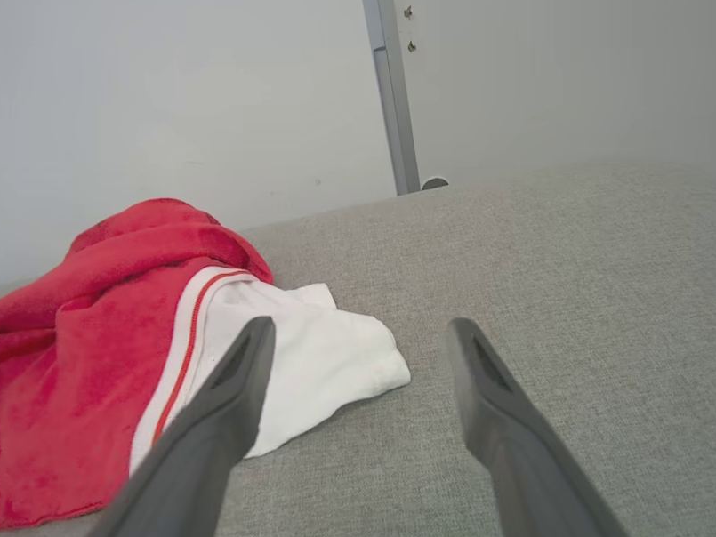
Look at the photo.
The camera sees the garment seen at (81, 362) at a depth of 22.4cm.
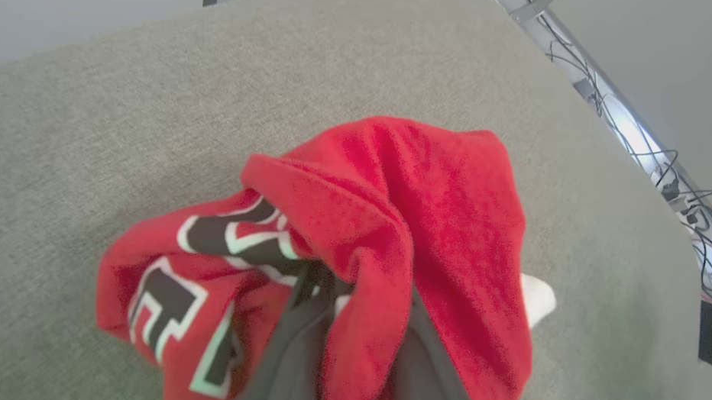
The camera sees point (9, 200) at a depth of 16.0cm.
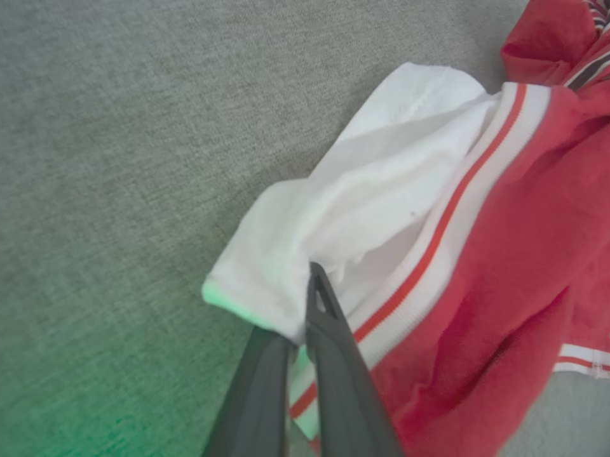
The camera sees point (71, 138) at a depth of 9.1cm.
